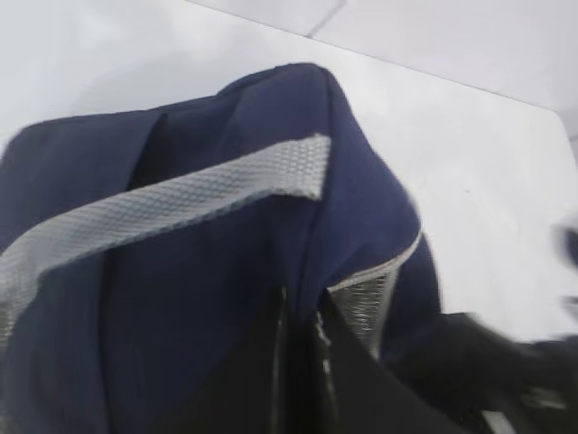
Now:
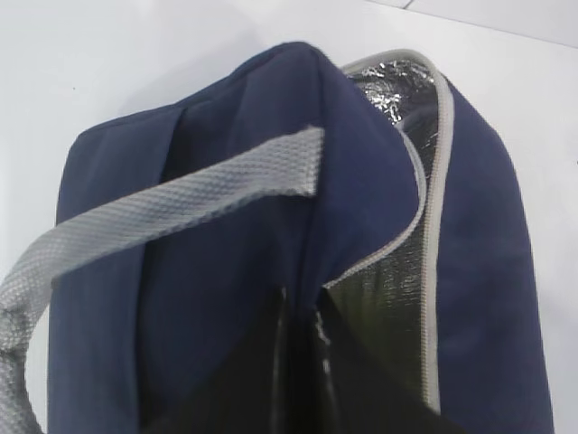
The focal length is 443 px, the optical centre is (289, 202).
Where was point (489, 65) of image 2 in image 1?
[389, 97]
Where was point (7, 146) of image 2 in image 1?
out of view
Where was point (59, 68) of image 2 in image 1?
out of view
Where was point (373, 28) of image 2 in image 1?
[279, 53]
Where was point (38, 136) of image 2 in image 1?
out of view
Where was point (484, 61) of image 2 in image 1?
[384, 92]
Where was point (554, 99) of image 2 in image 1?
[447, 131]
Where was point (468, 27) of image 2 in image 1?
[370, 60]
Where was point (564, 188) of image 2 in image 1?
[454, 214]
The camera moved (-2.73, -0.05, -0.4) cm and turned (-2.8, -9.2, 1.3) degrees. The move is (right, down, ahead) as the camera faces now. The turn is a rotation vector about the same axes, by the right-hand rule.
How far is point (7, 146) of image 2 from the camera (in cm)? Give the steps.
Same point in image 1: out of view, so can't triangulate
Estimated depth ~ 30.3 cm
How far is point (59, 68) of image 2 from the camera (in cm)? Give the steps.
Same point in image 1: out of view, so can't triangulate
Estimated depth ~ 33.1 cm
